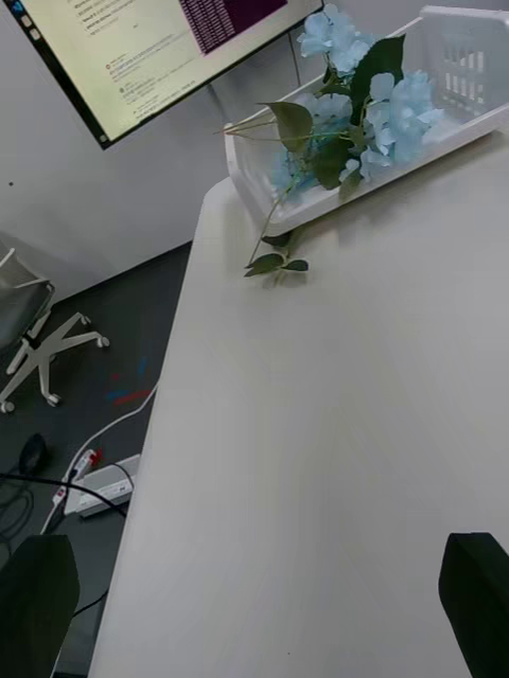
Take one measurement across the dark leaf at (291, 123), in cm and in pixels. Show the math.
Real size ≈ 4.8 cm
Edges: (279, 129), (311, 115)
Size in pixels = √((311 − 279)² + (129 − 115)²) = 35 px
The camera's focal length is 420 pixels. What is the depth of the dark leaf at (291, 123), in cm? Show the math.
Distance = focal length × real size / size in pixels = 420 × 4.8 / 35 = 57.6 cm
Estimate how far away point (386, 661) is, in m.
0.231
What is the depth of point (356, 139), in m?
0.518
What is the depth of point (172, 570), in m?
0.331
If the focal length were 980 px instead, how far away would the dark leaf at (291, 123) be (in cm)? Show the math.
Distance = focal length × real size / size in pixels = 980 × 4.8 / 35 = 134.4 cm
